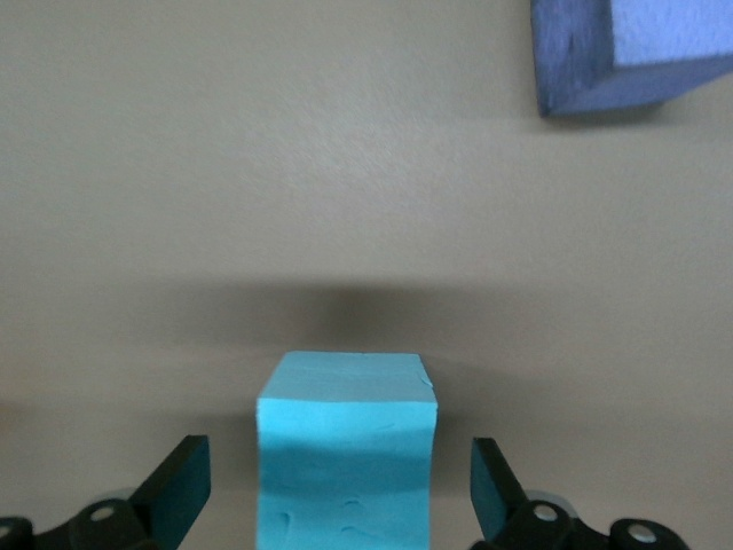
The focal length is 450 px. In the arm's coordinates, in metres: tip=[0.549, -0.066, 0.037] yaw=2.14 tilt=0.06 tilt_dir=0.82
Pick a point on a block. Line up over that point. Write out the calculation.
Block: pixel (345, 418)
Spot straight below the gripper: (342, 447)
Gap right in the picture: about 0.002 m
Gap up in the picture: about 0.018 m
Picture right, in the arm's axes = (cos(yaw), sin(yaw)) = (cos(2.14), sin(2.14)) = (-0.539, 0.842)
Picture up, in the arm's axes = (-sin(yaw), cos(yaw)) = (-0.842, -0.539)
Move = gap right * picture right + gap up * picture up = 0.002 * (-0.539, 0.842) + 0.018 * (-0.842, -0.539) = (-0.016, -0.008) m
Target = tip + move = (0.549, -0.066) + (-0.016, -0.008) = (0.533, -0.074) m
Length of the move = sqrt((-0.016)^2 + (-0.008)^2) = 0.018 m
Lined up to begin with (within 0.02 m)? 0.018 < 0.02, so yes
